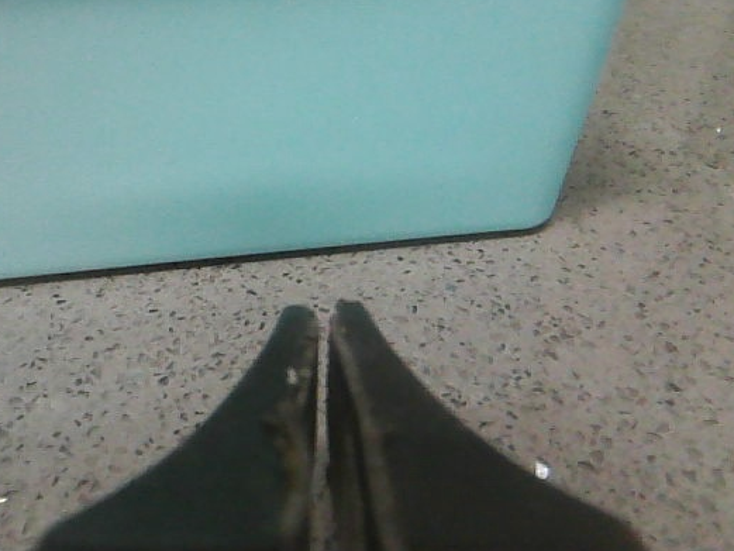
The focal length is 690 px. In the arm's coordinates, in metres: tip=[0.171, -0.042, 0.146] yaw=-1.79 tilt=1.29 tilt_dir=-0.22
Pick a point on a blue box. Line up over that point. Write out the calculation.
Blue box: pixel (235, 65)
Spot straight below the gripper: (307, 525)
Error right in the picture ≈ -0.020 m
Error up in the picture ≈ 0.075 m
Picture right, in the arm's axes = (cos(yaw), sin(yaw)) = (cos(-1.79), sin(-1.79)) = (-0.217, -0.976)
Picture up, in the arm's axes = (-sin(yaw), cos(yaw)) = (0.976, -0.217)
Move = error right * picture right + error up * picture up = -0.020 * (-0.217, -0.976) + 0.075 * (0.976, -0.217) = (0.078, 0.003) m
Goal = tip + move = (0.171, -0.042) + (0.078, 0.003) = (0.249, -0.039) m
Length of the move = sqrt(0.078^2 + 0.003^2) = 0.078 m
Already lined up (within 0.02 m)? 0.078 >= 0.02, so no
